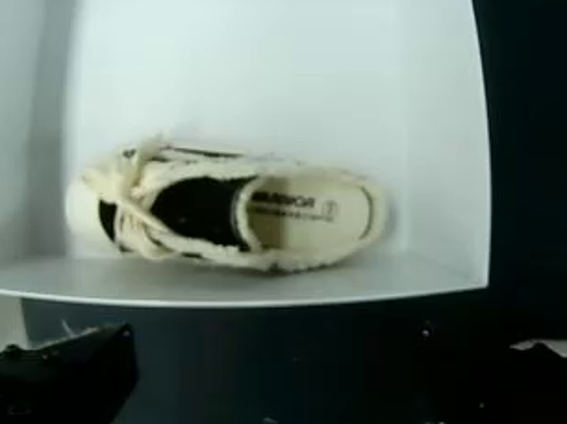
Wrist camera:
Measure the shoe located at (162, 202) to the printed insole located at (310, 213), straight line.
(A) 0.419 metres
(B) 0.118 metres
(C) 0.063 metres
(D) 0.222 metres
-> (B) 0.118 metres
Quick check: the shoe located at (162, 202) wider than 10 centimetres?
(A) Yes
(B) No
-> (B) No
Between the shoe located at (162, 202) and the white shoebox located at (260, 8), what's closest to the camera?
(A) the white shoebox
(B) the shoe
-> (B) the shoe
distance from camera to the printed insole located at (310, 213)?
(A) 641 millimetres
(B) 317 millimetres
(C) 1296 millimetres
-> (B) 317 millimetres
